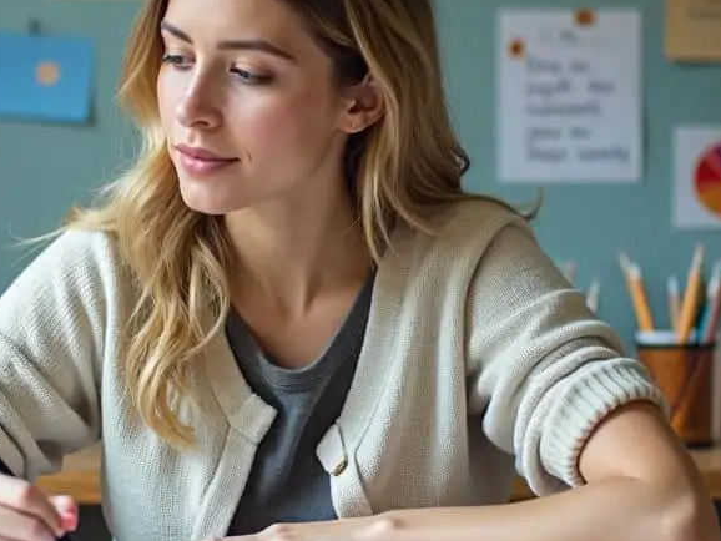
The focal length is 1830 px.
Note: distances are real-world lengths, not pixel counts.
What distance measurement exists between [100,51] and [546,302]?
1074mm

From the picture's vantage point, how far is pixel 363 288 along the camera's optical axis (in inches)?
69.4

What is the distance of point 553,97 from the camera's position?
2.65 m

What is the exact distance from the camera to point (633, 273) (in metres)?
2.59

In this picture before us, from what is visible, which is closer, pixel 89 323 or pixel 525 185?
pixel 89 323

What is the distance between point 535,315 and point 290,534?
40 cm

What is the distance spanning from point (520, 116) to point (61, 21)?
0.67 metres

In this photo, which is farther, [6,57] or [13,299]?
[6,57]

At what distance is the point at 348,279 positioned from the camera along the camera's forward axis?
1.79m

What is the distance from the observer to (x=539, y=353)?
166 centimetres

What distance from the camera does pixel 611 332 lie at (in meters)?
1.70

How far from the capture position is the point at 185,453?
1.69m

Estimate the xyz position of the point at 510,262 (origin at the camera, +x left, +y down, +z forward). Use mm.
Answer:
(-142, -8, 1750)

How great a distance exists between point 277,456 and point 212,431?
0.21ft

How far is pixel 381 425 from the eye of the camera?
1.69 metres

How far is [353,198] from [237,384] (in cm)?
24

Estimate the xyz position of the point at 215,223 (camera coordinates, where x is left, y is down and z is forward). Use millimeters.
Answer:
(142, -45, 1784)

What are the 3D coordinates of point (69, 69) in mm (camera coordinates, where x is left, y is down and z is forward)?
(410, -284, 2561)

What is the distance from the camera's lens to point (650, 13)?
2656mm

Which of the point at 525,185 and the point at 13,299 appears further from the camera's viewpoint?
the point at 525,185

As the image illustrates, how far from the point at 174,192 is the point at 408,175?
9.0 inches
